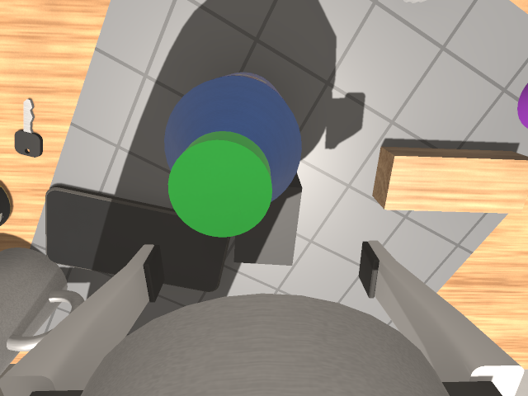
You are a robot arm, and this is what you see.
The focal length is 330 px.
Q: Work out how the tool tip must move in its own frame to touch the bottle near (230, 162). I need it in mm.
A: left 9 millimeters, then up 56 millimeters, then back 37 millimeters
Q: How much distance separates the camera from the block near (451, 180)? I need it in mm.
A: 240 millimeters
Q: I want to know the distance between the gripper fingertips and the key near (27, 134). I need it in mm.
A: 220 millimeters
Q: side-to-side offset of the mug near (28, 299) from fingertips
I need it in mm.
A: left 183 millimeters
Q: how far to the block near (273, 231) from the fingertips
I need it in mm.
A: 93 millimeters
